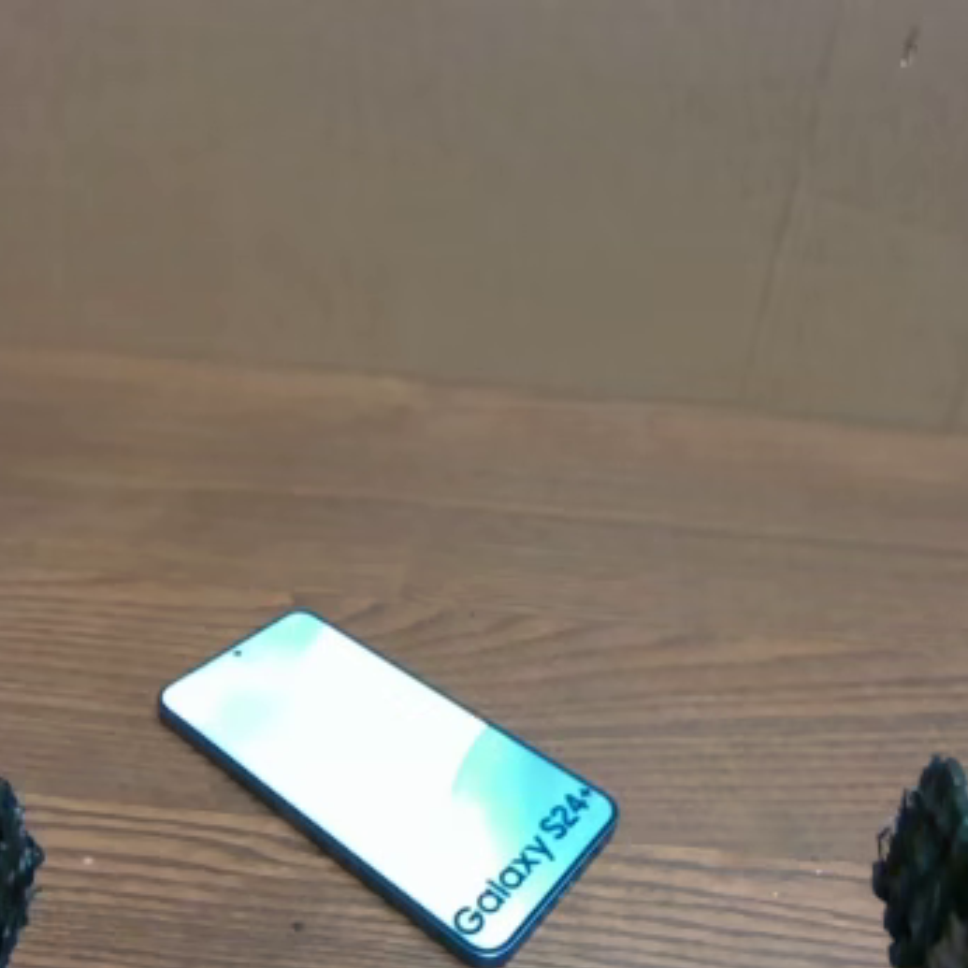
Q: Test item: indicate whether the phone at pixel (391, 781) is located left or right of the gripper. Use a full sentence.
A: To bring the tool in line with the phone at pixel (391, 781), nudge it left.
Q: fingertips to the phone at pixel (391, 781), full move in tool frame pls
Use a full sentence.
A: In the end effector's own frame, reaching the phone at pixel (391, 781) takes a move of 1.1 inches to the left, 5.6 inches down and 6.4 inches forward.
